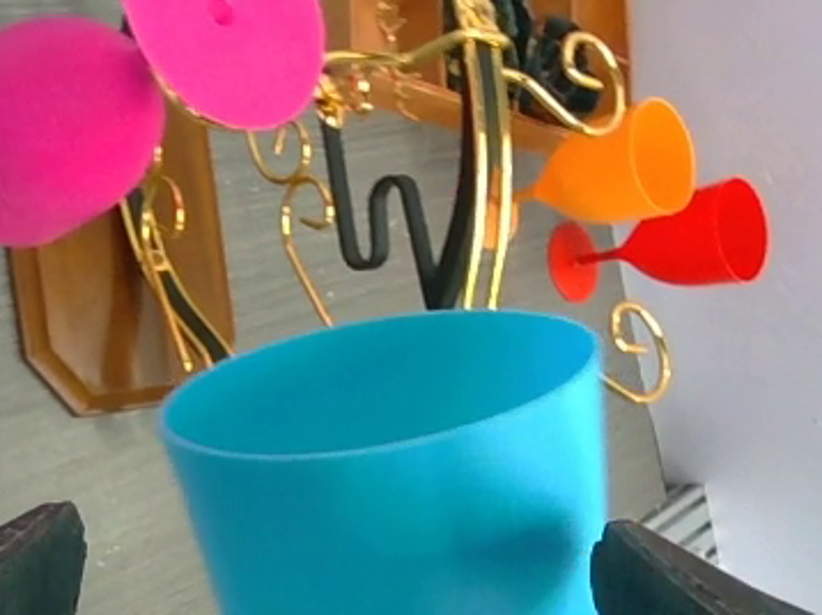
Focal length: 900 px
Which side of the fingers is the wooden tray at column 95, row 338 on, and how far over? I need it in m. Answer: left 0.144 m
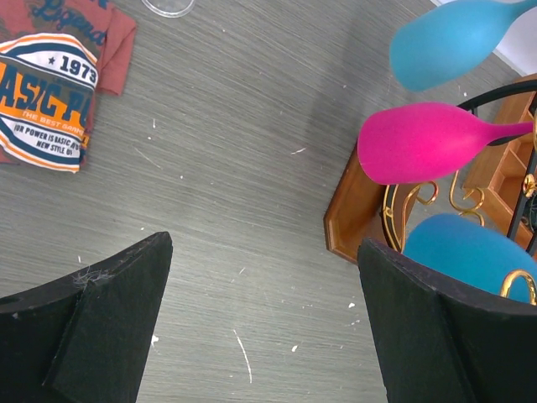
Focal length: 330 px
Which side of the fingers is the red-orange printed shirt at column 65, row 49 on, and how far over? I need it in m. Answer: left 0.190 m
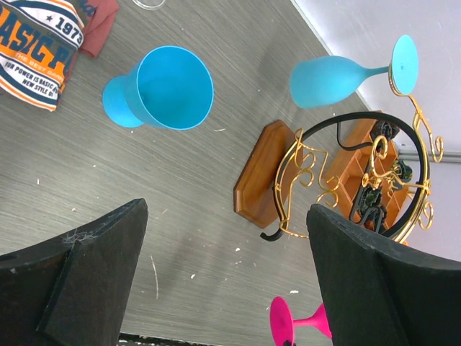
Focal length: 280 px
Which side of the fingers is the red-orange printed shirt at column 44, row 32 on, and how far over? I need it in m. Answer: left 0.215 m
